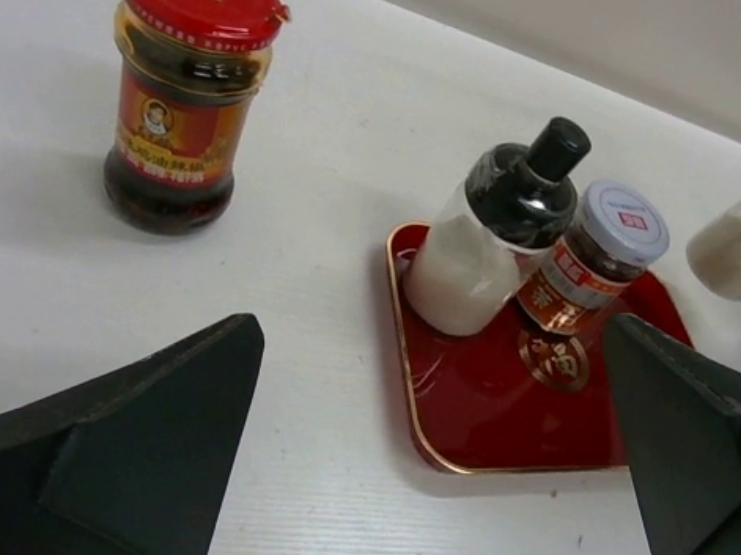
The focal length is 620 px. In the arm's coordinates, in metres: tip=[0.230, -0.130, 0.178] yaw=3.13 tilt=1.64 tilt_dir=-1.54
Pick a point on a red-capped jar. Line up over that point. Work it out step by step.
Red-capped jar: at (197, 19)
Going straight down, the gripper lands at: (258, 549)
Gap right in the picture ≈ -0.092 m
Gap up in the picture ≈ 0.145 m
Picture right, in the arm's axes = (cos(yaw), sin(yaw)) = (cos(3.13), sin(3.13)) = (-1.000, 0.012)
Picture up, in the arm's axes = (-sin(yaw), cos(yaw)) = (-0.012, -1.000)
Move = gap right * picture right + gap up * picture up = -0.092 * (-1.000, 0.012) + 0.145 * (-0.012, -1.000) = (0.090, -0.146) m
New position = tip + move = (0.230, -0.130) + (0.090, -0.146) = (0.320, -0.276) m
Length of the move = sqrt(0.090^2 + (-0.146)^2) = 0.172 m
Lined up before moving (within 0.02 m)? 0.172 >= 0.02, so no
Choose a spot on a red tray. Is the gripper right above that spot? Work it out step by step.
Red tray: at (512, 396)
Going straight down, the gripper lands at: (258, 549)
Gap right in the picture ≈ 0.129 m
Gap up in the picture ≈ 0.107 m
Picture right, in the arm's axes = (cos(yaw), sin(yaw)) = (cos(3.13), sin(3.13)) = (-1.000, 0.012)
Picture up, in the arm's axes = (-sin(yaw), cos(yaw)) = (-0.012, -1.000)
Move = gap right * picture right + gap up * picture up = 0.129 * (-1.000, 0.012) + 0.107 * (-0.012, -1.000) = (-0.130, -0.105) m
New position = tip + move = (0.230, -0.130) + (-0.130, -0.105) = (0.100, -0.235) m
Length of the move = sqrt((-0.130)^2 + (-0.105)^2) = 0.167 m
Lined up (within 0.02 m)? 0.167 >= 0.02, so no
